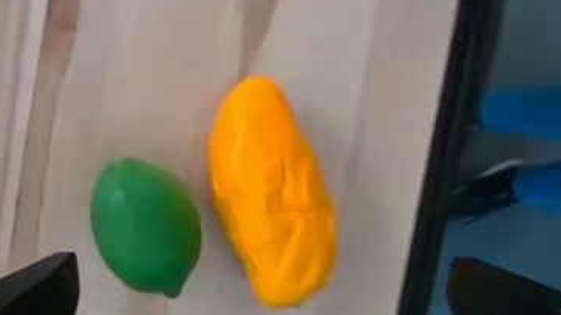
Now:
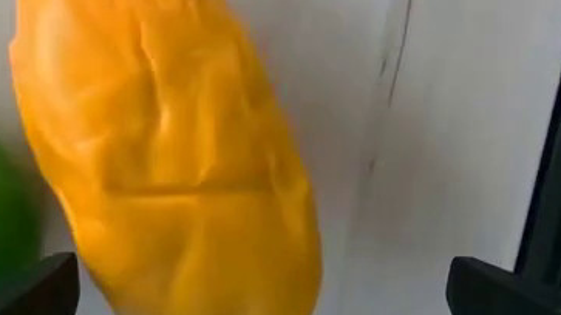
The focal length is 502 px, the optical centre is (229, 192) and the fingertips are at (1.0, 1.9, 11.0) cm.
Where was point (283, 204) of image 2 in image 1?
[332, 221]
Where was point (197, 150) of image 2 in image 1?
[300, 194]
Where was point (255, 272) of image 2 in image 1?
[323, 246]
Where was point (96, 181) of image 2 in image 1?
[261, 205]
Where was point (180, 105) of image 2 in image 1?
[294, 176]
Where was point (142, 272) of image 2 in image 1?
[273, 243]
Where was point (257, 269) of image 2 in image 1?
[323, 245]
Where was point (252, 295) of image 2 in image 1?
[315, 254]
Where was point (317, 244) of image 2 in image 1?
[337, 238]
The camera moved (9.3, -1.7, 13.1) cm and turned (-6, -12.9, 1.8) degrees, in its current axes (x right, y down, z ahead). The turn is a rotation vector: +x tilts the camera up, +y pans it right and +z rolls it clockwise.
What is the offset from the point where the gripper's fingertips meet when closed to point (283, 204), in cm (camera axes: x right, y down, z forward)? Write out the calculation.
Same point in image 1: (332, 221)
Lens distortion: small
Corrected for the turn = (332, 221) rotated by (6, 12.9, -1.8) degrees = (458, 163)
Disparity in x = 458 - 283 = 175 px
Pixels from centre = 458 - 229 = 229 px
Depth = (focal length · move right - pixels from centre · move ahead) / disparity = (502 · 9.3 - 229 · 13.1) / 175 = (4668.6 - 2999.9) / 175 = 1668.7 / 175 = 9.5 cm
Right of the camera = (x - centre x) · depth / focal length = (283 - 229) · 9.5 / 502 = 1.0 cm
Down from the camera = (y - centre y) · depth / focal length = (204 - 192) · 9.5 / 502 = 0.2 cm
From the fingertips = (right, down, depth) - fingertips = (1.0, 0.2, 9.5) - (1.0, 1.9, 11.0) = (0.0, -1.7, -1.5) cm
If I closed now, would that point be between the fingertips? no
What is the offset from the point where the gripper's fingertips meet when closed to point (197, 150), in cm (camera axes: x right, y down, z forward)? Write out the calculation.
Same point in image 1: (300, 194)
Lens distortion: small
Corrected for the turn = (300, 194) rotated by (6, 12.9, -1.8) degrees = (421, 135)
Disparity in x = 421 - 197 = 224 px
Pixels from centre = 421 - 229 = 192 px
Depth = (focal length · move right - pixels from centre · move ahead) / disparity = (502 · 9.3 - 192 · 13.1) / 224 = (4668.6 - 2515.2) / 224 = 2153.4 / 224 = 9.6 cm
Right of the camera = (x - centre x) · depth / focal length = (197 - 229) · 9.6 / 502 = -0.6 cm
Down from the camera = (y - centre y) · depth / focal length = (150 - 192) · 9.6 / 502 = -0.8 cm
From the fingertips = (right, down, depth) - fingertips = (-0.6, -0.8, 9.6) - (1.0, 1.9, 11.0) = (-1.6, -2.7, -1.4) cm
If I closed now, would that point be between the fingertips? no
